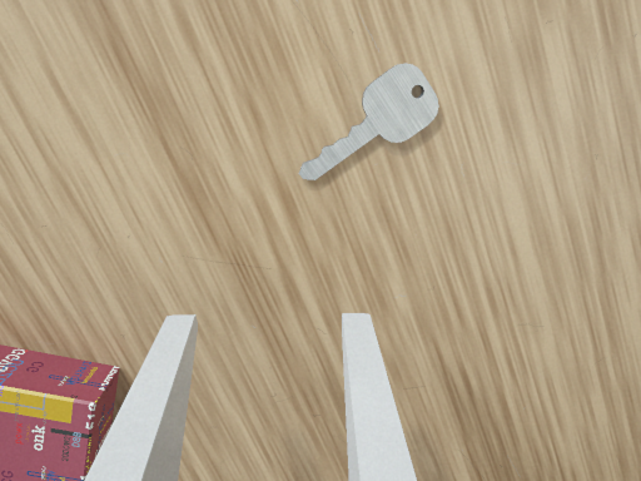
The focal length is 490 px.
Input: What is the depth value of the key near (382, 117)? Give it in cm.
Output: 15.4 centimeters
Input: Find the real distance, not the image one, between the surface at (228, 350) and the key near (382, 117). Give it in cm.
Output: 9.8 centimeters
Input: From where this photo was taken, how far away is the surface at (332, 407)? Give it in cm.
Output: 18.9 centimeters
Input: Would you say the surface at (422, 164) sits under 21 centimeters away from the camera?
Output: Yes
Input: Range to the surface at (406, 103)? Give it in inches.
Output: 6.0 inches
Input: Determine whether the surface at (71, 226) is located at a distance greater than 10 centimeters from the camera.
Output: Yes
